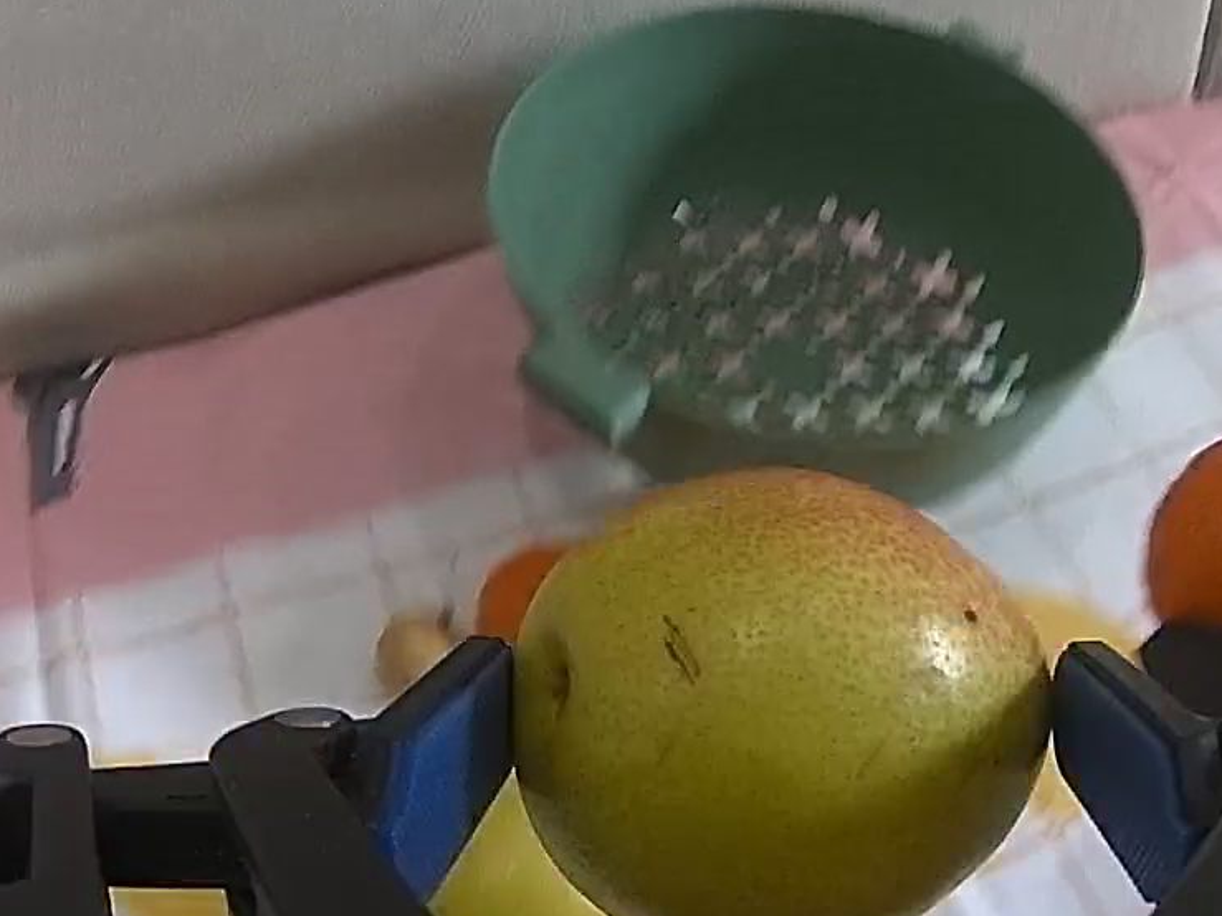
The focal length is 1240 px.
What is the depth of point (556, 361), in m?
0.295
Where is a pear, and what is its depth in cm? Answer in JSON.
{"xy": [782, 713], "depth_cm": 11.9}
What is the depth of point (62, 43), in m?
0.347
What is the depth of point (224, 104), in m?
0.384
